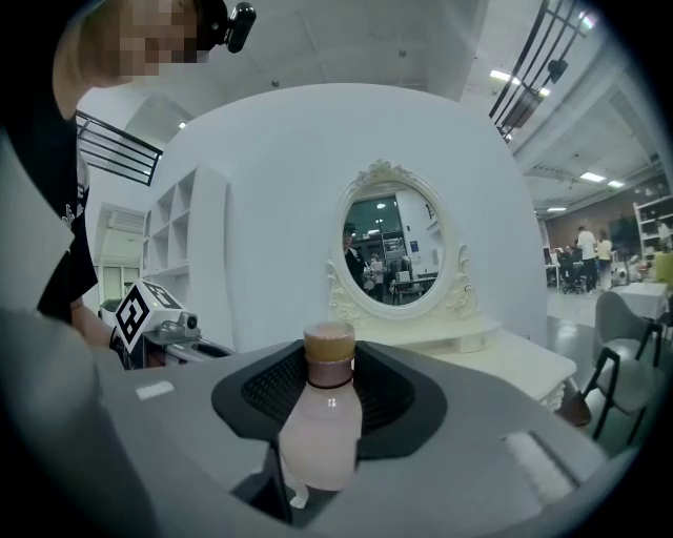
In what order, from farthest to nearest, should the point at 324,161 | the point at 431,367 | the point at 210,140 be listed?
1. the point at 210,140
2. the point at 324,161
3. the point at 431,367

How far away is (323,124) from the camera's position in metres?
0.751

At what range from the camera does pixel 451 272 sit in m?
0.578

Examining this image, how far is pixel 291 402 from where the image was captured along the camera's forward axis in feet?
0.262

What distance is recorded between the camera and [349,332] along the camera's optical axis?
9.7 cm

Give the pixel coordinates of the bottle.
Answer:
[321, 425]

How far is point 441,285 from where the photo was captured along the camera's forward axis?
0.593 metres

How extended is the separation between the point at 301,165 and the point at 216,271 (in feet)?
2.591

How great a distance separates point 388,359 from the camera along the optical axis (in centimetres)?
7.6

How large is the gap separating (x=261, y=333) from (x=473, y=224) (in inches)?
47.70

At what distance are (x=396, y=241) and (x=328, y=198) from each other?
0.379 meters

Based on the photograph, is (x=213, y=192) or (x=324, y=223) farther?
(x=213, y=192)

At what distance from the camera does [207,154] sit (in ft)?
3.475

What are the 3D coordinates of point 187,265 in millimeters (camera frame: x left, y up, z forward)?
(781, -2, 661)

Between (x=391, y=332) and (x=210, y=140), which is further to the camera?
(x=210, y=140)

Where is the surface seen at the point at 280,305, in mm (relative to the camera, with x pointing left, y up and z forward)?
(289, -211, 793)

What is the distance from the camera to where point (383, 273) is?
2.259 feet

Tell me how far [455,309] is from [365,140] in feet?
2.971
